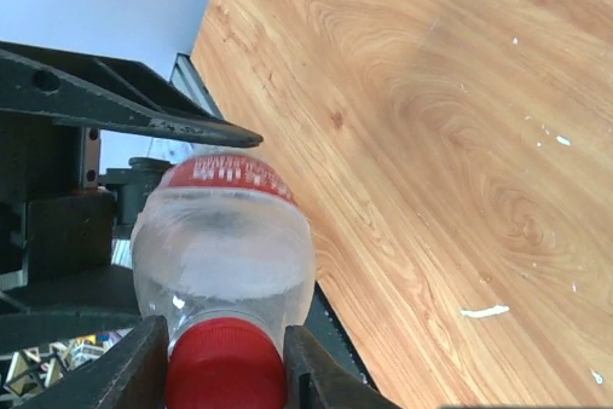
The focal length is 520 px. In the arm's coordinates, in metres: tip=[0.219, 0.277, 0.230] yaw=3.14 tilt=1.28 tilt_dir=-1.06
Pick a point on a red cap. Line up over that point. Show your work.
Red cap: pixel (224, 401)
Where the gripper would land: (604, 323)
Gap right in the picture ≈ 0.015 m (measured in the arm's xy plane; from this camera angle, the point appears left of the landing spot)
Gap up in the picture ≈ -0.018 m
Picture right, in the arm's axes = (cos(yaw), sin(yaw)) = (cos(3.14), sin(3.14)) = (-1.000, 0.002)
Picture up, in the arm's axes = (-sin(yaw), cos(yaw)) = (-0.002, -1.000)
Move = gap right × picture right + gap up × picture up = 0.015 × (-1.000, 0.002) + (-0.018) × (-0.002, -1.000) = (-0.015, 0.018) m
New position = tip + move = (0.219, 0.277) + (-0.015, 0.018) = (0.204, 0.295) m
Distance to move = √((-0.015)² + 0.018²) = 0.023 m
Lined up already (within 0.02 m)? 0.023 ≥ 0.02, so no
